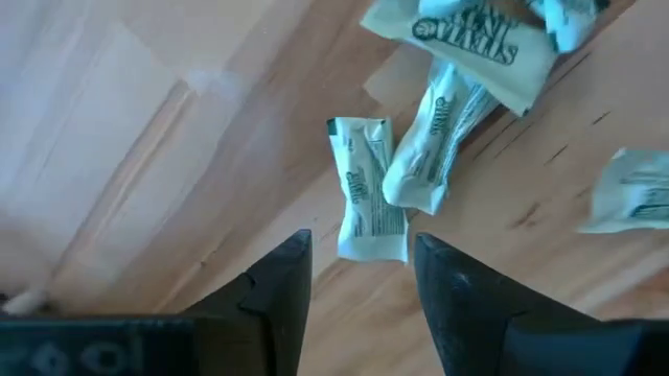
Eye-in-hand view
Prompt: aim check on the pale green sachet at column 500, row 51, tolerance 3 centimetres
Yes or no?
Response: no

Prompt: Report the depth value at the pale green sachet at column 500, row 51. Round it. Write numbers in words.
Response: eleven centimetres

